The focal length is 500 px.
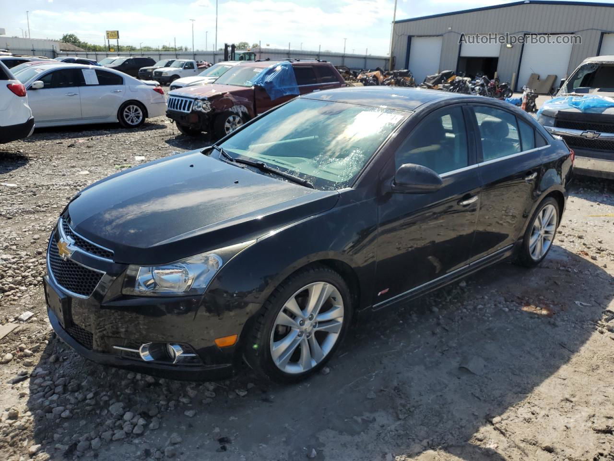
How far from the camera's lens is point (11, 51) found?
3806 centimetres

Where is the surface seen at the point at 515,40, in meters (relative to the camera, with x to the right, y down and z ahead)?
(13.80, -12.56, 32.88)

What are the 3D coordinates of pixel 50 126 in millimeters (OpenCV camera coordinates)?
(-5823, -2369, 11305)

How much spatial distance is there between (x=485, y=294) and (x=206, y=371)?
9.01 feet

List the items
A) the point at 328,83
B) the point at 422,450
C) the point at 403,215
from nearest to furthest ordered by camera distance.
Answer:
the point at 422,450 → the point at 403,215 → the point at 328,83

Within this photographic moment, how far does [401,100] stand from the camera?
150 inches

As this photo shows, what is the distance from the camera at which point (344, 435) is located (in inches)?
106

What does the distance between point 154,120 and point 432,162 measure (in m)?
12.3

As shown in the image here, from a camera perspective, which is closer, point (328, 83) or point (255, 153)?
point (255, 153)

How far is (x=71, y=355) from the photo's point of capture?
10.7 ft

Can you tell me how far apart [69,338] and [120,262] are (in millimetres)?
635

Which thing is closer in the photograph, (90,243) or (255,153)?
(90,243)

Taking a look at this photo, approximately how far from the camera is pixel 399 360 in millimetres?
3381

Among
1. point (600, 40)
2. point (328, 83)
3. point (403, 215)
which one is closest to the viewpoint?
point (403, 215)

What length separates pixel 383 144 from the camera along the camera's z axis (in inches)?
132

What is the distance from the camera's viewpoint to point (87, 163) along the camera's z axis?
871 centimetres

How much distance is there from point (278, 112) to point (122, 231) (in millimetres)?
2054

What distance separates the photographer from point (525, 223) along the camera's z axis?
4.50m

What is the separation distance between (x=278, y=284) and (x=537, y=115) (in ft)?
25.6

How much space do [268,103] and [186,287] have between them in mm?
8777

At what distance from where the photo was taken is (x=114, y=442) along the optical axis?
2566mm

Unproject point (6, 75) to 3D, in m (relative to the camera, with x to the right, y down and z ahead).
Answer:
(-4.93, -2.55, 8.17)
